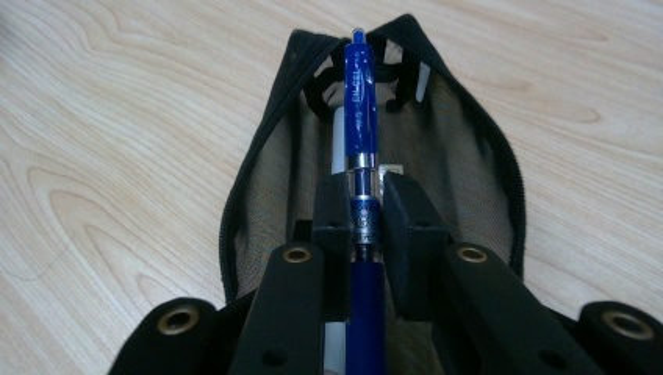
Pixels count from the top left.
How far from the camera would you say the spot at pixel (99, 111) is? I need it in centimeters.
23.5 centimetres

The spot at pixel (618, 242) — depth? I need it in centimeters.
16.4 centimetres

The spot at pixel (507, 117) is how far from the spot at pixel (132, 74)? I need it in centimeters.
25.8 centimetres

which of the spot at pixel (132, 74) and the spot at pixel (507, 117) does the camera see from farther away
the spot at pixel (132, 74)

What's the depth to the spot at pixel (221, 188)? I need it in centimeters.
19.9 centimetres

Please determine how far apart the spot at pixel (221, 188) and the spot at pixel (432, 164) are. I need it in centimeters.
12.2 centimetres

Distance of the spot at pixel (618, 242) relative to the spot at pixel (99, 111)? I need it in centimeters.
31.9 centimetres

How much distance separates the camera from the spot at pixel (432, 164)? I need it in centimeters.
19.2 centimetres

